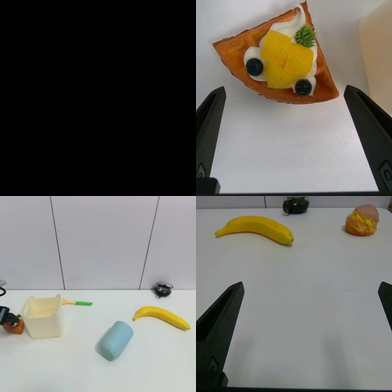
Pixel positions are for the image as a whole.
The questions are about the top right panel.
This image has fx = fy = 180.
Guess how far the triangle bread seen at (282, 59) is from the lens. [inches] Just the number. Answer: 4.8
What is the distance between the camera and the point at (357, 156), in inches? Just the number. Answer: 7.8
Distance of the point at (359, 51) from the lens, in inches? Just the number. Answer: 7.1
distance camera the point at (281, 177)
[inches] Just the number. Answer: 7.6
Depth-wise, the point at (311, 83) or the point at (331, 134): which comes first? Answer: point at (311, 83)
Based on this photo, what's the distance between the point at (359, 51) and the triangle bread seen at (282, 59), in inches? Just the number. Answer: 3.8
